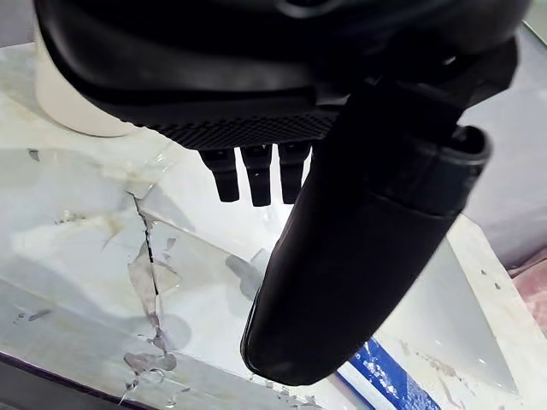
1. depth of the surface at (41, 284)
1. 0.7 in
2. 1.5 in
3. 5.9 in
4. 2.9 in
3. 5.9 in
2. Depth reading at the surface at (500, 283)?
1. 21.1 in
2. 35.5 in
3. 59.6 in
1. 21.1 in
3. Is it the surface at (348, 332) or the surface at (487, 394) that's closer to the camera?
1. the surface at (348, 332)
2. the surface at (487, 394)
1. the surface at (348, 332)
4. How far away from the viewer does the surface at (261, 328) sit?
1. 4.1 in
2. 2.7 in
2. 2.7 in
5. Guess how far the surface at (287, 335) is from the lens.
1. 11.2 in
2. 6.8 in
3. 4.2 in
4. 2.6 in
4. 2.6 in
